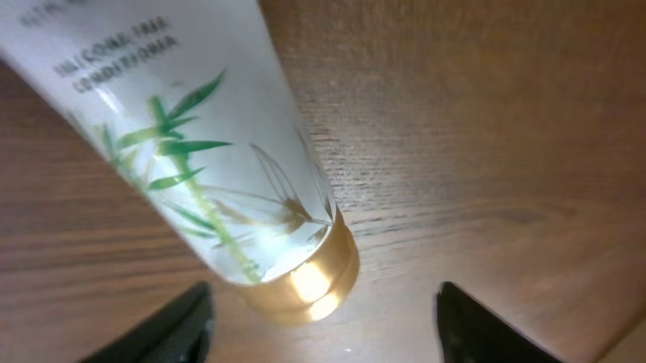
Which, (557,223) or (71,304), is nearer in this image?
(71,304)

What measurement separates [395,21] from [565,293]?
352 mm

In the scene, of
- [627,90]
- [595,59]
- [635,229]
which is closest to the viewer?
[595,59]

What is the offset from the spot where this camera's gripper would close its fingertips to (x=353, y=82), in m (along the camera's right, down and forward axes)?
(0.013, -0.073, 0.034)

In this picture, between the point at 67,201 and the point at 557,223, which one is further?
the point at 557,223

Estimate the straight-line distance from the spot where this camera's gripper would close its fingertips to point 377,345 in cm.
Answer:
17.9

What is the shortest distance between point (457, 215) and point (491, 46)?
0.097 meters

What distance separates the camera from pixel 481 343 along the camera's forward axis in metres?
0.066

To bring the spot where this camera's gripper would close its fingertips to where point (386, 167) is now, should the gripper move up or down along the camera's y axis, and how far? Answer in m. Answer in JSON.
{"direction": "up", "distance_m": 0.041}

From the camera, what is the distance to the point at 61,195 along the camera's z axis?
0.366ft

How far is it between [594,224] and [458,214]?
16.4 cm

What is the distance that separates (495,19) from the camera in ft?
0.447

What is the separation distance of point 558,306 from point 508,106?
28.9 cm

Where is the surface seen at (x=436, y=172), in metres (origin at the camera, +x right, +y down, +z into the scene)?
(0.061, -0.004, 0.172)

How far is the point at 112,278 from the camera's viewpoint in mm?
136

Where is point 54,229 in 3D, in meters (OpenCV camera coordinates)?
(-0.096, 0.018, 0.117)

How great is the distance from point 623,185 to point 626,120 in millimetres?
73

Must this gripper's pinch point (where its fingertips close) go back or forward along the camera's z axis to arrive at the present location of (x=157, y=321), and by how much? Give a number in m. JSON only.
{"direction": "back", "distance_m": 0.025}

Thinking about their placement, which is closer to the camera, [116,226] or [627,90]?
[116,226]

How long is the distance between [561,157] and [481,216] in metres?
0.062

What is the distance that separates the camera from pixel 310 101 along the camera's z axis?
12.6 cm

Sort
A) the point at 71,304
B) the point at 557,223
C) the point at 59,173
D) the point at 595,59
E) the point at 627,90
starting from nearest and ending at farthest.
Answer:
the point at 59,173 < the point at 71,304 < the point at 595,59 < the point at 627,90 < the point at 557,223

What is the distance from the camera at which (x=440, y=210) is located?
0.189 m

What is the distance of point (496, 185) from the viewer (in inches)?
7.70

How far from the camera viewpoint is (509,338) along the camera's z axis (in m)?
0.062

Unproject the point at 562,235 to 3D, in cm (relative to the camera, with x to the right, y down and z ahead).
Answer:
(19.5, 4.5, 26.1)

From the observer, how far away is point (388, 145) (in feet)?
0.495
